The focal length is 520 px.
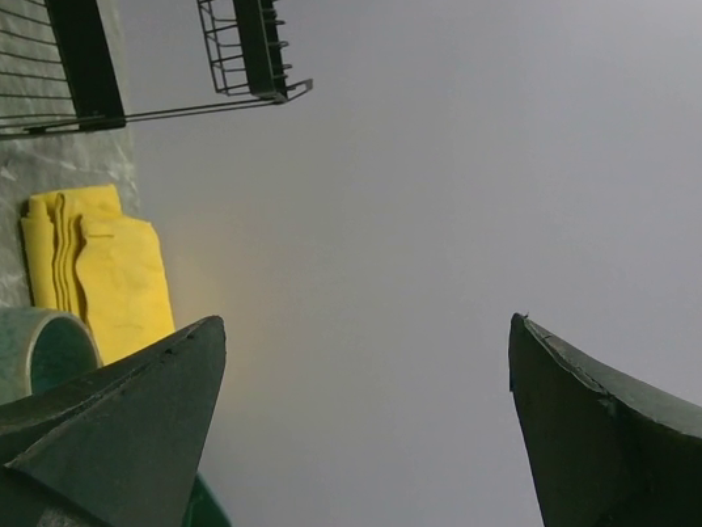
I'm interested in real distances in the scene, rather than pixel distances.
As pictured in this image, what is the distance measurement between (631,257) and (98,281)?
69.3 cm

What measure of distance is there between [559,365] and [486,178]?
2.260 ft

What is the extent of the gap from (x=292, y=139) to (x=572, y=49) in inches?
17.59

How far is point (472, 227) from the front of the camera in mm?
750

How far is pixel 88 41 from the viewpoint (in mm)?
543

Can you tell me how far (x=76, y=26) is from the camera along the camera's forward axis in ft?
1.77

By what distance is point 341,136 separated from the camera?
0.77 m

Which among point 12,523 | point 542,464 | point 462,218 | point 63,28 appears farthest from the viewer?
point 462,218

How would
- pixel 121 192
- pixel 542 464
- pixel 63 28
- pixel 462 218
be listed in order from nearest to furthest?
pixel 542 464
pixel 63 28
pixel 121 192
pixel 462 218

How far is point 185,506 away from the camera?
12.3cm

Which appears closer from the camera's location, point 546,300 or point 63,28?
point 63,28

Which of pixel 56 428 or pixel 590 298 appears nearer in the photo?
pixel 56 428

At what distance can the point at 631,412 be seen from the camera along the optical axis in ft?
0.25

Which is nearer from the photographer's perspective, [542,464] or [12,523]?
[12,523]

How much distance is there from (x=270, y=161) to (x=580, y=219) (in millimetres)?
465

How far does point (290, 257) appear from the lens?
753mm

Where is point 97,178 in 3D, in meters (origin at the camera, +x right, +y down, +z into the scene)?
(-0.305, -0.102, 0.637)

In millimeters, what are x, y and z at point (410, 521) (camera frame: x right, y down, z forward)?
(83, 360, 712)

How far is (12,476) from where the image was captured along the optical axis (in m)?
0.07

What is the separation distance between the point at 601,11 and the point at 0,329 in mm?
855

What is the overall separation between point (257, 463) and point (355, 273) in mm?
298

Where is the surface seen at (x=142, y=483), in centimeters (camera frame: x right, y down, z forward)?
(-4.0, 4.3, 10.1)

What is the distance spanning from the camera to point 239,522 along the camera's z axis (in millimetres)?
714
